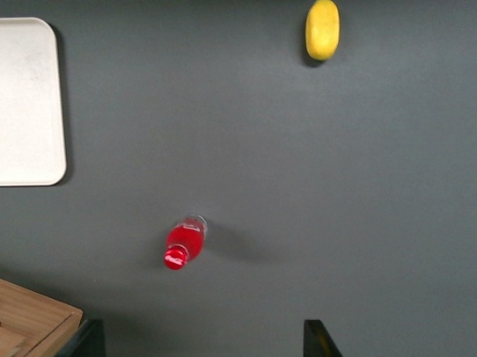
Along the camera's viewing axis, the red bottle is 452 mm out.
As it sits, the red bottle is 187 mm tall.
